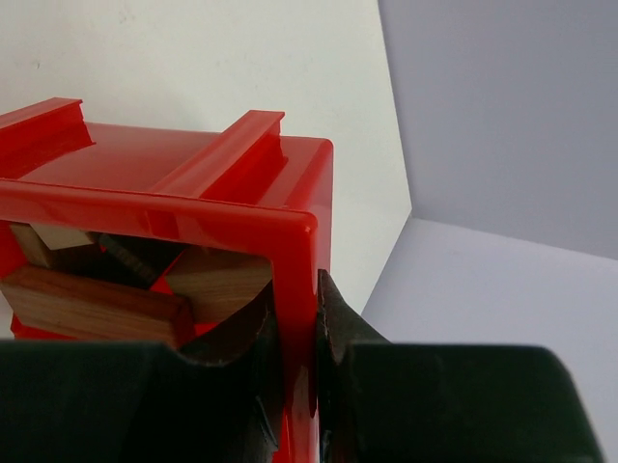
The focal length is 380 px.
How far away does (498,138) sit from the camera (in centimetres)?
54.9

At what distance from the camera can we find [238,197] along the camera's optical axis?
0.114 m

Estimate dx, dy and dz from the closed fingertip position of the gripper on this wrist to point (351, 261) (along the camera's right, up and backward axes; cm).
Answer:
(5.7, -3.0, -42.3)

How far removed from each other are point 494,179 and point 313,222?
2.001 feet

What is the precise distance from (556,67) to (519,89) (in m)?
0.048

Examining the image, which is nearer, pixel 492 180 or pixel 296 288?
pixel 296 288

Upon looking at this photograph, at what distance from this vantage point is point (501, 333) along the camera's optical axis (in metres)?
0.613

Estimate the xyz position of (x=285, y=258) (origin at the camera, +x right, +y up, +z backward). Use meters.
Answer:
(-0.007, -0.007, -0.089)

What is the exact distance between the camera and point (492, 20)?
429 millimetres

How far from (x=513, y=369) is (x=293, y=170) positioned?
0.356ft

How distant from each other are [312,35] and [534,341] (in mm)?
550

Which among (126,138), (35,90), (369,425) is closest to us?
(369,425)

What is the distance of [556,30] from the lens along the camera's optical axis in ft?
1.338

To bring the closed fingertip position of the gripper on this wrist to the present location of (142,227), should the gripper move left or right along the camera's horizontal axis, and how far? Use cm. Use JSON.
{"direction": "left", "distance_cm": 3.7}

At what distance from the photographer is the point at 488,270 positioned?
0.683 meters

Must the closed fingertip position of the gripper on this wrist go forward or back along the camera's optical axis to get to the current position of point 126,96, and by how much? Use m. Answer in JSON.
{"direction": "forward", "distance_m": 0.089}

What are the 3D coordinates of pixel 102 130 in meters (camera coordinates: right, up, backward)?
(-0.097, 0.045, -0.171)

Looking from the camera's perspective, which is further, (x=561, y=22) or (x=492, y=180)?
(x=492, y=180)

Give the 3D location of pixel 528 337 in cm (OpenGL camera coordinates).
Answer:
(33.6, -17.1, -59.6)

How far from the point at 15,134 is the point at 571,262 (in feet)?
2.463

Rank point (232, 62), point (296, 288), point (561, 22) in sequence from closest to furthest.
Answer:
point (296, 288)
point (232, 62)
point (561, 22)

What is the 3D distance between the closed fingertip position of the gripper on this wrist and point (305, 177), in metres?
0.042

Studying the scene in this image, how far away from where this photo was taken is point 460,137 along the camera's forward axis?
58.1cm

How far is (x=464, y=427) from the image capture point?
2.9 cm

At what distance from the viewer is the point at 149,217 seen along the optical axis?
91 millimetres

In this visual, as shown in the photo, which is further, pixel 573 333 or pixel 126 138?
pixel 573 333

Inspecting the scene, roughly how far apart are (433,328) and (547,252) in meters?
0.247
